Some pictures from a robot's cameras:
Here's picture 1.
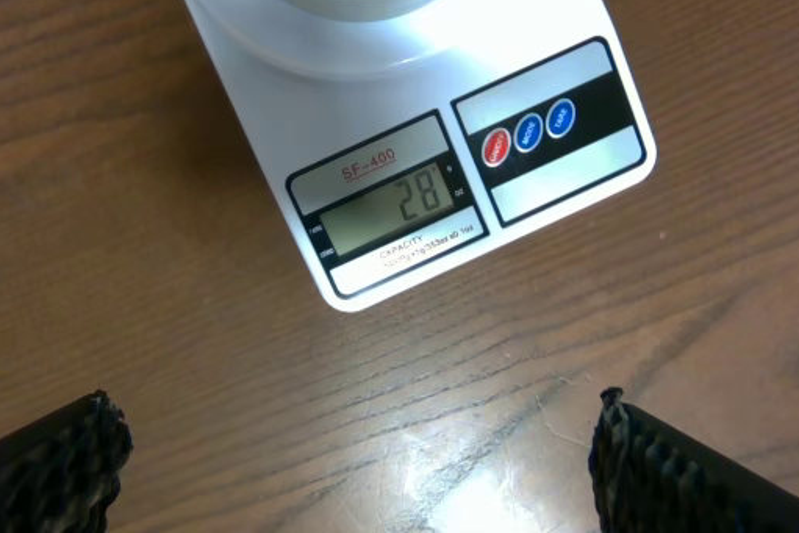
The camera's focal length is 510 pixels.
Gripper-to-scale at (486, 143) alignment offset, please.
Right 5.0 cm / up 2.1 cm.

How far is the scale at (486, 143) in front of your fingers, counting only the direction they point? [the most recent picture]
~13.3 cm.

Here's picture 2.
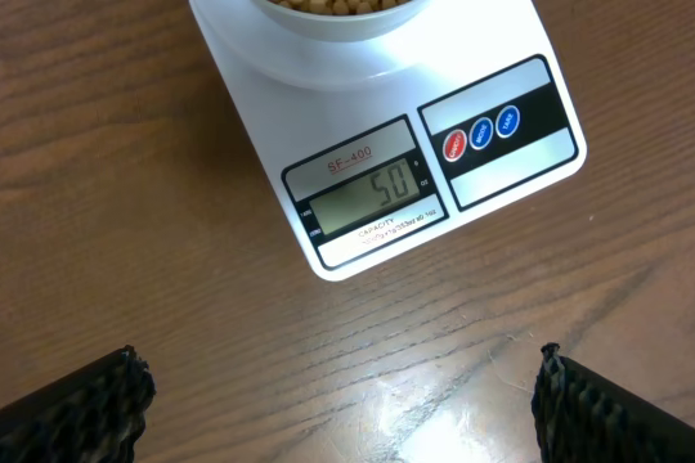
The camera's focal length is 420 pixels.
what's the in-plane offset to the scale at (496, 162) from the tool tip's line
Right 7.5 cm / up 1.2 cm.

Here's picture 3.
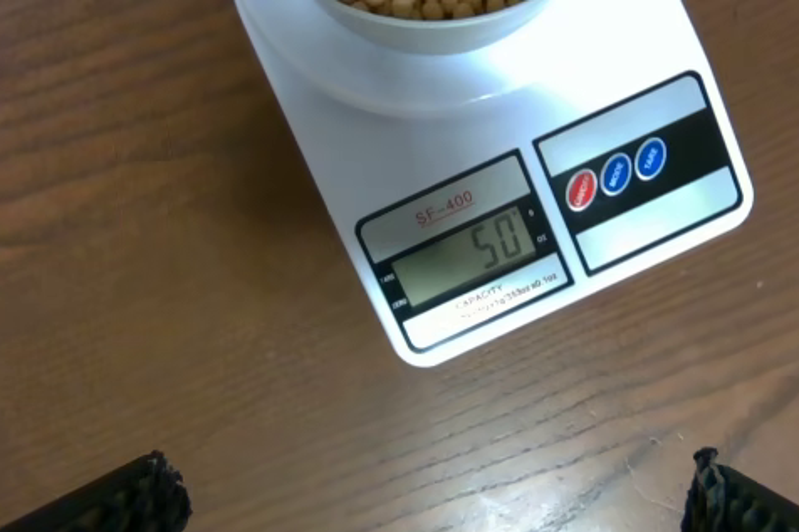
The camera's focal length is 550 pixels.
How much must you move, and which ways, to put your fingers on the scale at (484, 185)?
Right 1.7 cm / up 2.2 cm / forward 13.0 cm.

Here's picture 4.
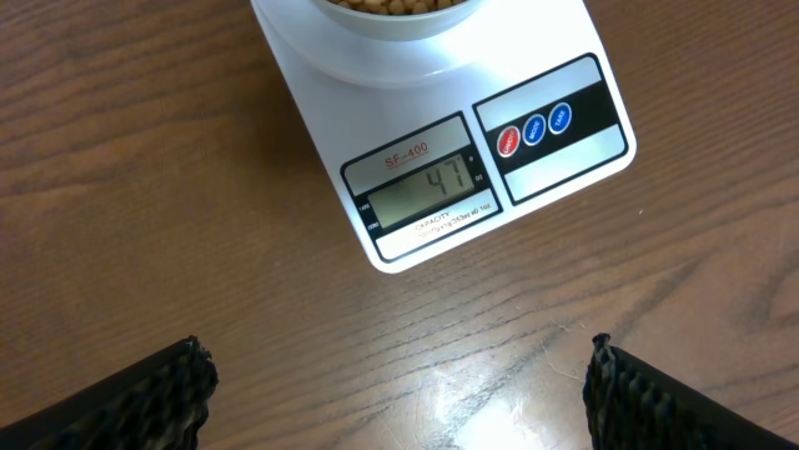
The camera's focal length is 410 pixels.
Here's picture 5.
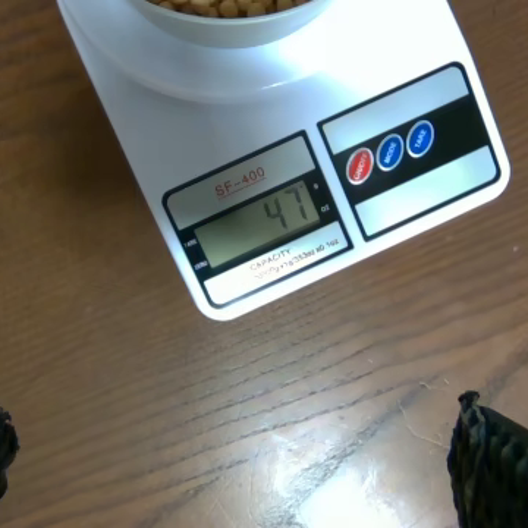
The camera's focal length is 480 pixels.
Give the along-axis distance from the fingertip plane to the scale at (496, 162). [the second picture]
~13.0 cm.

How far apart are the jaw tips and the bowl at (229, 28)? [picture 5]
~11.6 cm.

